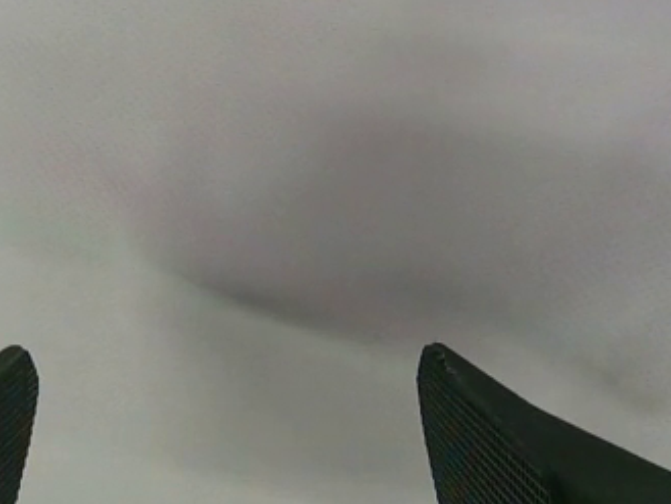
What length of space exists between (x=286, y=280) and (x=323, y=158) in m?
0.029

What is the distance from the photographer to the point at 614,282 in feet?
0.548

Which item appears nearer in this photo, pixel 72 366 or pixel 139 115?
pixel 139 115

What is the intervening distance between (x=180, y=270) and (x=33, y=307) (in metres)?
0.040

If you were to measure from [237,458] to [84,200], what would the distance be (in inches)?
2.83

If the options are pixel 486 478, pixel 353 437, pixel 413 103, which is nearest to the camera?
pixel 486 478

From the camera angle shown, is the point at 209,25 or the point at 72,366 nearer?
the point at 209,25

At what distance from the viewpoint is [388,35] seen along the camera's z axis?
0.158m

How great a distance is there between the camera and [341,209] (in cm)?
17.0

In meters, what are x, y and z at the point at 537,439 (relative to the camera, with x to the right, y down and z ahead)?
(0.024, 0.023, 0.099)

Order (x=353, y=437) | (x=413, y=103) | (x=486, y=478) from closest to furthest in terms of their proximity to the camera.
(x=486, y=478) < (x=413, y=103) < (x=353, y=437)

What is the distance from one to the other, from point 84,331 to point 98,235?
0.025 meters

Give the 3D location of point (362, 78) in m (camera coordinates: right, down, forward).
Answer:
(0.005, -0.035, 0.161)

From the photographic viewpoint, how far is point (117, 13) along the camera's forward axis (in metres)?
0.164

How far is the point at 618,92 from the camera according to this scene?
6.12 inches

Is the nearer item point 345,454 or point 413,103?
point 413,103

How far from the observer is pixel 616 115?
157mm

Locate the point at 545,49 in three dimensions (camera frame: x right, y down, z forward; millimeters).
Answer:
(39, -38, 155)

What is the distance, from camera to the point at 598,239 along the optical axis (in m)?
0.165

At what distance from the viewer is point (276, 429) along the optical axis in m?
0.190

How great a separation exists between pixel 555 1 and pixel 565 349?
0.070 meters

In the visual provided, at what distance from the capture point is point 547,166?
0.530ft

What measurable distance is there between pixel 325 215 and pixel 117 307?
55 millimetres
